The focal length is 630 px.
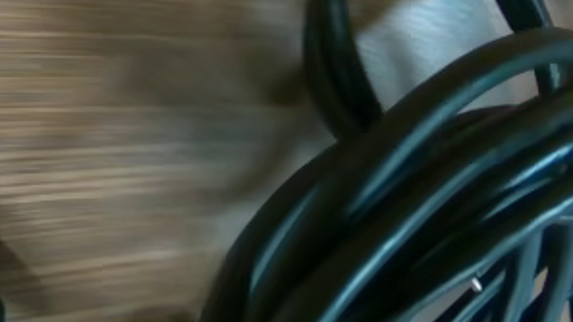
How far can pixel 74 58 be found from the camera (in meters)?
0.118

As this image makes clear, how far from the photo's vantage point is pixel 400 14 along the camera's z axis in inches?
6.13

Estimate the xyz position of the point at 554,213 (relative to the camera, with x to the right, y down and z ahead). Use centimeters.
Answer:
(4.3, 0.8, 10.5)

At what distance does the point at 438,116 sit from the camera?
0.098 metres

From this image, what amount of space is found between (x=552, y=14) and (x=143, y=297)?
0.451 feet

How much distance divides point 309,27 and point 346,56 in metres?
0.010

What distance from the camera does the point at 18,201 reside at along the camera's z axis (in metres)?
0.121

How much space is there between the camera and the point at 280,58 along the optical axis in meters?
0.142

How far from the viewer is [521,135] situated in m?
0.103

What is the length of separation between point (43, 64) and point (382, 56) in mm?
82

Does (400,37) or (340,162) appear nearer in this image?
(340,162)

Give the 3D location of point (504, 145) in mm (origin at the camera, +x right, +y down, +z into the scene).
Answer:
(34, -2, 101)

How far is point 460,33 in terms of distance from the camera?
6.60 inches

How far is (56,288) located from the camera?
132 millimetres

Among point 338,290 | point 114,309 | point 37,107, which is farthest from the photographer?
point 114,309

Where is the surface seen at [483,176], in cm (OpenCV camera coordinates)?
(3.1, 0.2, 10.3)

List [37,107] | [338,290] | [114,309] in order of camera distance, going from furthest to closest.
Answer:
[114,309] > [37,107] > [338,290]

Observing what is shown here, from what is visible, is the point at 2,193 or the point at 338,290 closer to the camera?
the point at 338,290

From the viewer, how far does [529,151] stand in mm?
105

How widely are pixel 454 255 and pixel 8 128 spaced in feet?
0.272

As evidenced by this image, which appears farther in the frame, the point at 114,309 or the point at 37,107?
the point at 114,309
